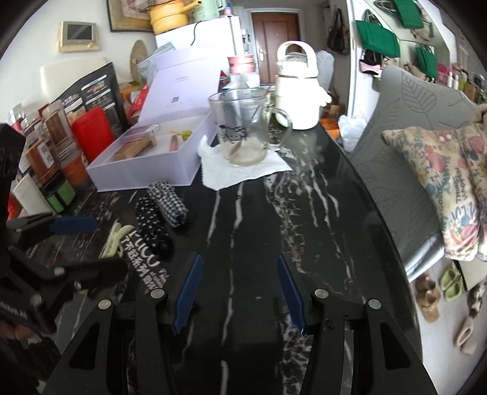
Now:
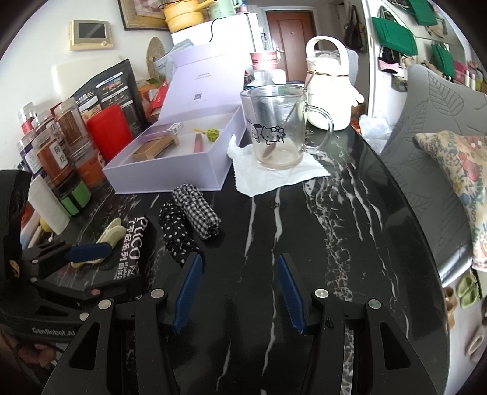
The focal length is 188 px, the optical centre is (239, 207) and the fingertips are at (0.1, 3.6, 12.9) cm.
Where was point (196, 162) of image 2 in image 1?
[169, 160]
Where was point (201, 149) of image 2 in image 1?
[175, 149]
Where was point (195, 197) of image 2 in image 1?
[166, 191]
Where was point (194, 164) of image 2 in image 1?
[167, 162]
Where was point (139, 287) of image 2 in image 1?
[115, 271]
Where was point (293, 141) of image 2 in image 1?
[257, 139]
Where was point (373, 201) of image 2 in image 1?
[331, 193]
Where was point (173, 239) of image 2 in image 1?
[147, 226]
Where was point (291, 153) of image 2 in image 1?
[256, 151]
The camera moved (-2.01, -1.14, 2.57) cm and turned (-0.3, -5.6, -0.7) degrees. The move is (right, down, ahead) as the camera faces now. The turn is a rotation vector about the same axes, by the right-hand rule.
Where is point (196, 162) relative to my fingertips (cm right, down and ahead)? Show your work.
In image 1: (169, 160)
Lens distortion: small
Corrected for the turn = (169, 160) rotated by (0.3, 5.6, 0.7) degrees = (190, 160)
Parallax in x = 190 - 196 = -6 px, too small to triangulate
Depth by eye ~ 22.3 cm
Right of the camera ~ -5.3 cm
Down from the camera ~ -5.5 cm
From the fingertips = (right, down, depth) - fingertips = (-5.3, -5.5, 22.3) - (0.1, 3.6, 12.9) = (-5.4, -9.1, 9.4) cm
Is that point where the fingertips would close? no
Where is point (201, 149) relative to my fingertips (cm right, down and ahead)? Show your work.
In image 1: (175, 149)
Lens distortion: small
Corrected for the turn = (175, 149) rotated by (0.3, 5.6, 0.7) degrees = (196, 149)
Parallax in x = 196 - 201 = -5 px, too small to triangulate
Depth by eye ~ 32.0 cm
Right of the camera ~ -6.9 cm
Down from the camera ~ -10.3 cm
From the fingertips = (right, down, depth) - fingertips = (-6.9, -10.3, 32.0) - (0.1, 3.6, 12.9) = (-7.0, -13.9, 19.1) cm
Is that point where the fingertips would close? no
